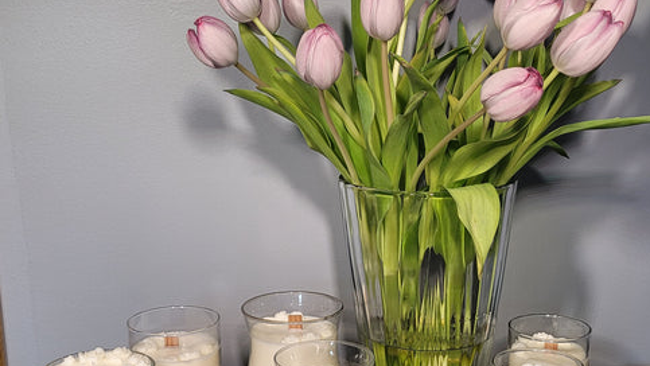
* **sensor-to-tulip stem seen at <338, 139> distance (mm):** 958
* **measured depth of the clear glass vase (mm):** 1000
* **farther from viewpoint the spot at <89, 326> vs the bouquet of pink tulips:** spot at <89, 326>
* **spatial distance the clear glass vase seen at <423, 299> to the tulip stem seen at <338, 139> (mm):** 143
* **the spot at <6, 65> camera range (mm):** 1103
